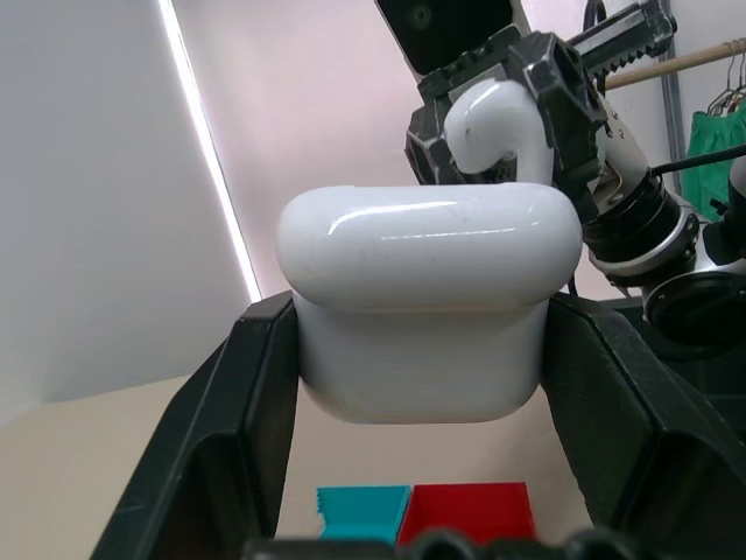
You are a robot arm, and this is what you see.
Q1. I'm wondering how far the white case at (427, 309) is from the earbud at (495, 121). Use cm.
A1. 6.6 cm.

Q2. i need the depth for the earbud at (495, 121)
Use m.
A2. 0.120 m.

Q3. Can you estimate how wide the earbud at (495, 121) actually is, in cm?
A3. 2.8 cm.

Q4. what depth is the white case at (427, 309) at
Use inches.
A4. 3.1 in.

